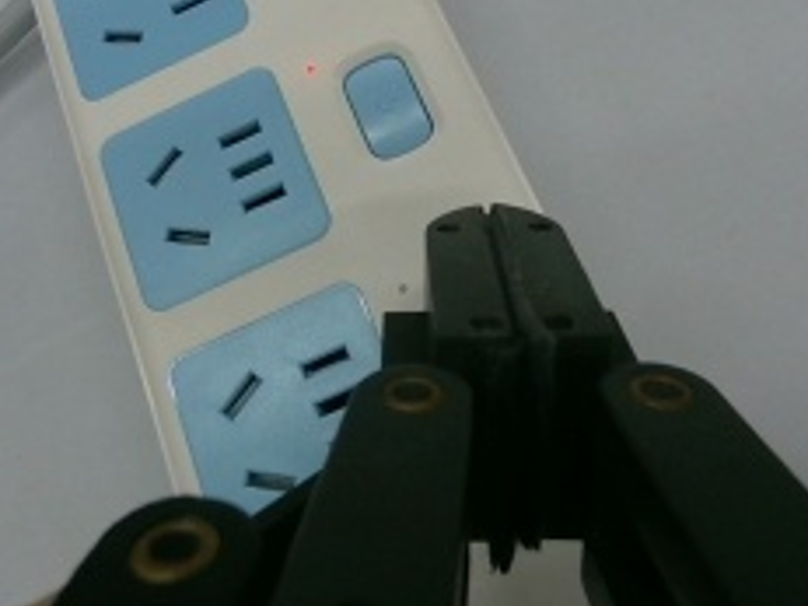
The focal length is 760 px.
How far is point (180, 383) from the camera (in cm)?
12.1
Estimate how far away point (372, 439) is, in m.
0.07
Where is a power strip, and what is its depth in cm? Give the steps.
Pixel: (281, 117)
Edges: (99, 231), (462, 57)
Span in pixels = √((462 - 99)² + (231 - 57)²) = 403 px
True span ≈ 6.9 cm
Depth = focal length × true span / span in pixels = 760 × 6.9 / 403 = 13.0 cm
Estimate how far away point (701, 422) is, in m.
0.07
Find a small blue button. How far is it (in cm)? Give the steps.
Pixel: (393, 120)
Edges: (357, 121), (417, 94)
Span in pixels = √((417 - 357)² + (121 - 94)²) = 66 px
True span ≈ 1.1 cm
Depth = focal length × true span / span in pixels = 760 × 1.1 / 66 = 12.7 cm
